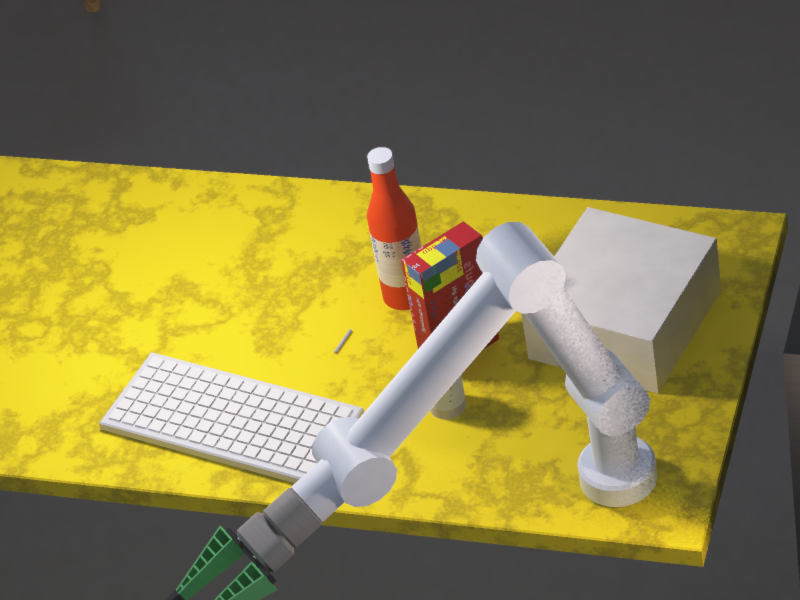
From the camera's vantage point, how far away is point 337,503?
10.402 feet

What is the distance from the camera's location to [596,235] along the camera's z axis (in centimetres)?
355.0

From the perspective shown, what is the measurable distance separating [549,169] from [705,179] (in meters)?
0.26

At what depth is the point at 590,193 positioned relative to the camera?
4740mm

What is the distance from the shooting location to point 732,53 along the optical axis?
194.86 inches

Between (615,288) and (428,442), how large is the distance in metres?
0.29

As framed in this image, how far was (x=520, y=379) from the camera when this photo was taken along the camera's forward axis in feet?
11.53

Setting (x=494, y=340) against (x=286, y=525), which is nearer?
(x=286, y=525)

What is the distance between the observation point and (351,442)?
3.16 metres

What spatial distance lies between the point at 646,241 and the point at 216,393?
21.90 inches

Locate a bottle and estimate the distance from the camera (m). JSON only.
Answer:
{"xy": [390, 228], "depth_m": 3.538}

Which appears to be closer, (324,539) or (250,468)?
(250,468)

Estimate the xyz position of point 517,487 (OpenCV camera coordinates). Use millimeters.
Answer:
(137, 219, 3386)

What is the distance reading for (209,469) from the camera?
11.411 ft

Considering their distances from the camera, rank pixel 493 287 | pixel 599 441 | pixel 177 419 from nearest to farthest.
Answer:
pixel 493 287, pixel 599 441, pixel 177 419

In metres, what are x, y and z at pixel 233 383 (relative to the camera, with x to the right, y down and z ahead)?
(-0.204, 0.102, 3.555)

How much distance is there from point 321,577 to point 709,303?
92.0 centimetres

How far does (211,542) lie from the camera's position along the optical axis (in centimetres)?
319.4
